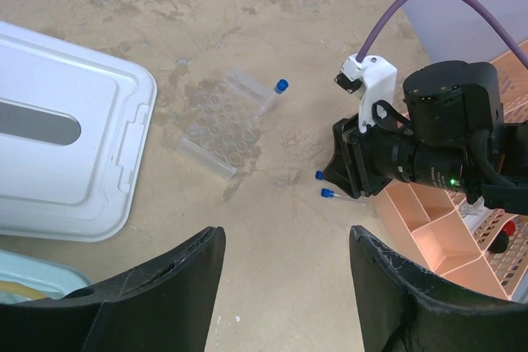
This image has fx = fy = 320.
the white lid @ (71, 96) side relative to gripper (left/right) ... left
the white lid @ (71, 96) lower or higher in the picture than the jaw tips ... higher
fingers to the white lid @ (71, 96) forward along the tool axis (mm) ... 211
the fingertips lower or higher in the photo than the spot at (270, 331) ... higher
